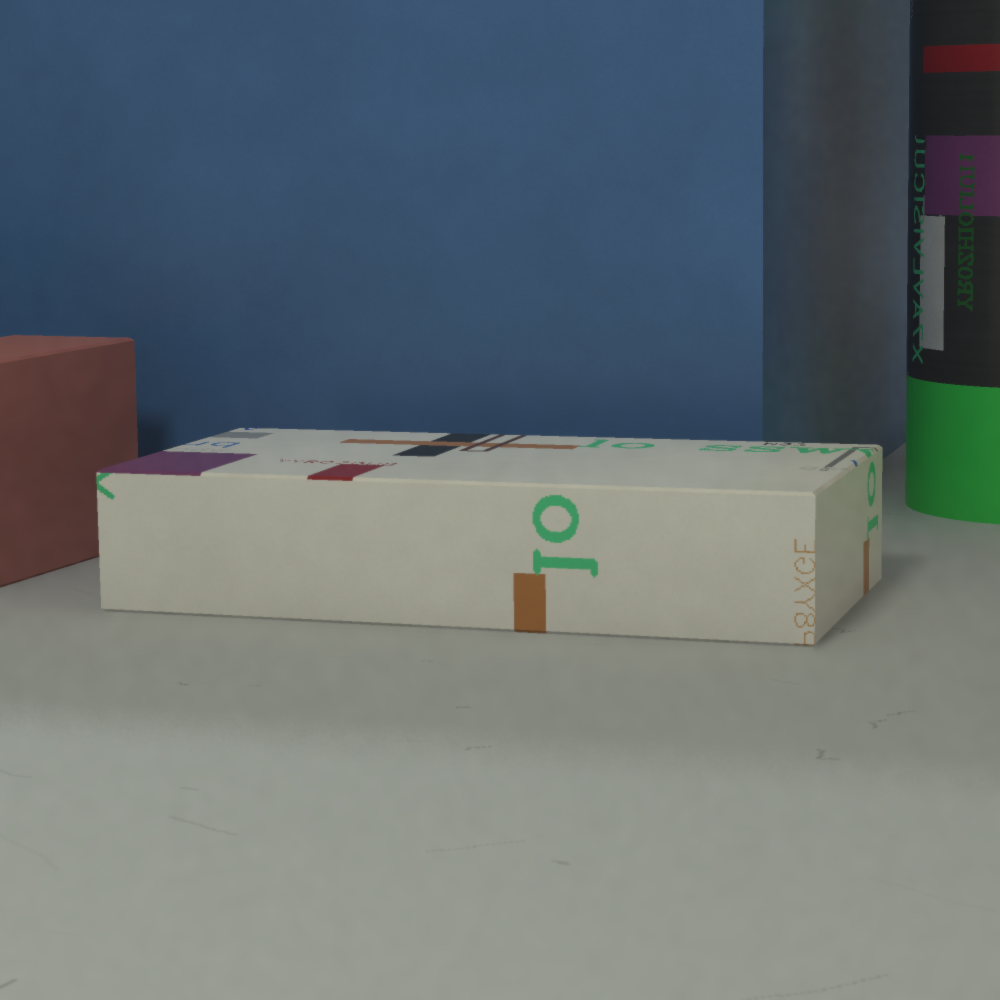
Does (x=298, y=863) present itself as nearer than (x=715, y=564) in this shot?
Yes

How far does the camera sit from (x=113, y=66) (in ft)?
2.53

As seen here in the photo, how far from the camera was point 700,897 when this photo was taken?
0.41 meters

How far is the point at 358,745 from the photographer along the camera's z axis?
0.51 meters

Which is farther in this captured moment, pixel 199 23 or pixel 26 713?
pixel 199 23

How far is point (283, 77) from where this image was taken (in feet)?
2.48

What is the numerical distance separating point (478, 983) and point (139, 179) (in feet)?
1.46

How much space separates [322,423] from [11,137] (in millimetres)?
128

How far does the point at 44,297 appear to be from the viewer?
789mm

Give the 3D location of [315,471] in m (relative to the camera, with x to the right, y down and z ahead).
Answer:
(-0.045, -0.007, 0.640)

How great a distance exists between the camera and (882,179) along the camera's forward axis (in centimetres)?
89.6

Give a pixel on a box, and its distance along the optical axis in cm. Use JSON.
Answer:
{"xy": [498, 533], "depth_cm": 61.9}

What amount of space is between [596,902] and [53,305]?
1.391ft

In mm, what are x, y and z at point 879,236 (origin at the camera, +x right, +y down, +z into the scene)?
(128, -89, 894)

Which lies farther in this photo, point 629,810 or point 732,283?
point 732,283

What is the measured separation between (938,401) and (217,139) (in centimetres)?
22.5

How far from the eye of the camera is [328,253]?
75.9 centimetres

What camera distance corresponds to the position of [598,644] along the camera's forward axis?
0.61 meters
